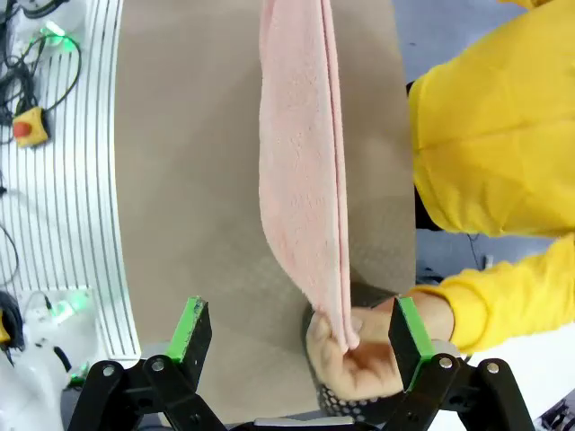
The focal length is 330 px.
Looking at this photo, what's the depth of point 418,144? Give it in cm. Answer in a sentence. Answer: The z-distance from the camera to point 418,144 is 65.7cm.
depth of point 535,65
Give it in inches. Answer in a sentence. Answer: The distance from the camera to point 535,65 is 13.3in.
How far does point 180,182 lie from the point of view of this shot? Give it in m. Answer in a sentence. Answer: The estimated depth of point 180,182 from the camera is 0.562m.
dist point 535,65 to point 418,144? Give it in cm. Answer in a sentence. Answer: The distance separating point 535,65 and point 418,144 is roughly 33.5cm.
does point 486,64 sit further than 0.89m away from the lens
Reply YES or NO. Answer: NO
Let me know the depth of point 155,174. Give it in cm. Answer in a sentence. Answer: Relative to the camera, point 155,174 sits at a depth of 55.1cm.
